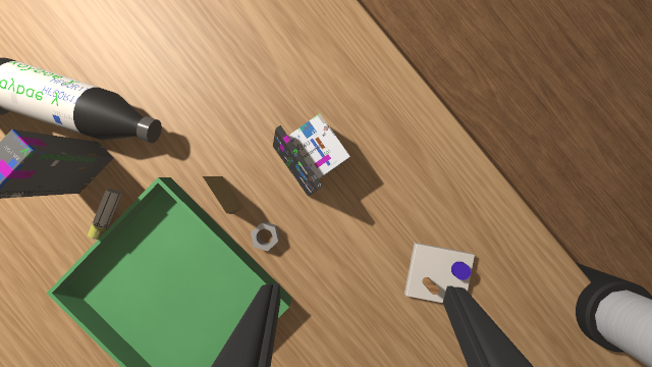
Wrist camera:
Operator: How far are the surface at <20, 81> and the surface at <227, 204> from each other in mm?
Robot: 275
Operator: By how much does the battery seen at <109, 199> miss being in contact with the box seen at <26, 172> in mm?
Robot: 26
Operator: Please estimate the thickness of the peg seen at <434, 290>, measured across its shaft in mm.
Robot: 11
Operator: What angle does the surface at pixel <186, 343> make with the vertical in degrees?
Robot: 90
